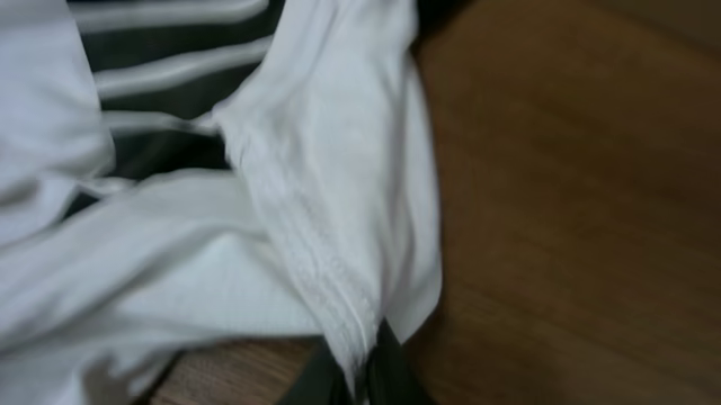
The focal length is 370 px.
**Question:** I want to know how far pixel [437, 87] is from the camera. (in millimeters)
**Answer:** Close to 165 mm.

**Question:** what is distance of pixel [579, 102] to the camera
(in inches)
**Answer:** Looks like 6.7 in.

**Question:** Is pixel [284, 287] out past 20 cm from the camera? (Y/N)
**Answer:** N

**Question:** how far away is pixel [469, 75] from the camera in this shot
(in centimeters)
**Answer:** Estimated at 17.0 cm.

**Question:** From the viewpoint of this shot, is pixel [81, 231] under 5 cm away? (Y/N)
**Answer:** N

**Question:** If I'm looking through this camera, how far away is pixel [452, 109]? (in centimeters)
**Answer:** Roughly 16.1 cm.

